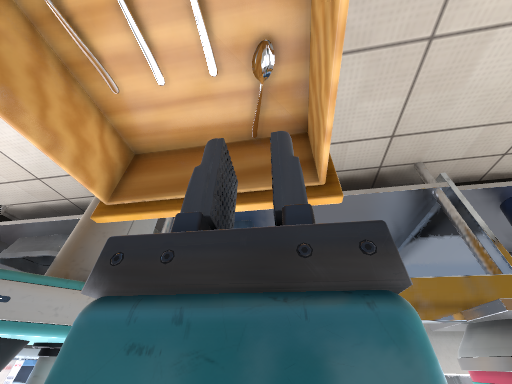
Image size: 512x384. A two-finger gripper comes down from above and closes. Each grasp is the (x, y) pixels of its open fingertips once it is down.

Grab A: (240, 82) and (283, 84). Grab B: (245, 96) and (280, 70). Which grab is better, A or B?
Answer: A

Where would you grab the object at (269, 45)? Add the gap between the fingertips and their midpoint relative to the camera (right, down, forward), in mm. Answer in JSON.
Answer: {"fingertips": [[249, 96], [268, 97]], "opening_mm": 27, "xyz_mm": [5, -135, 296]}

